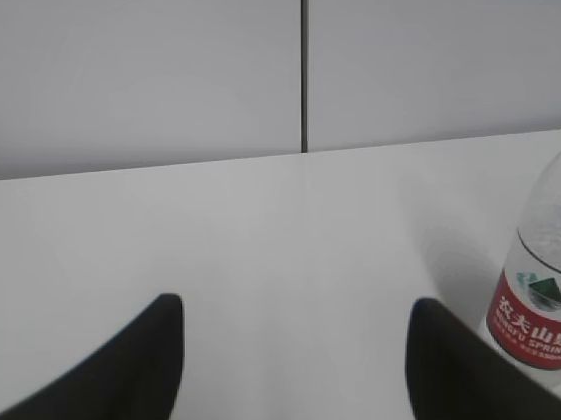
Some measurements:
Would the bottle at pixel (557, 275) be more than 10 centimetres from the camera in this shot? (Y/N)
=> Y
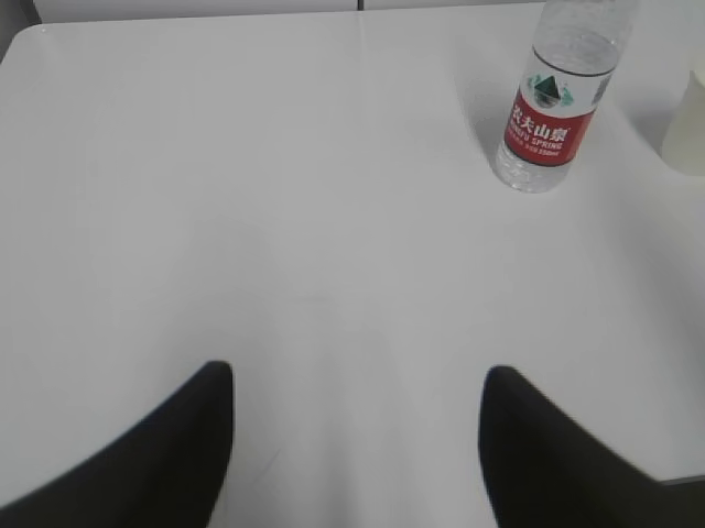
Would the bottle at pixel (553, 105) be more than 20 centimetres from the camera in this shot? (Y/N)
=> Y
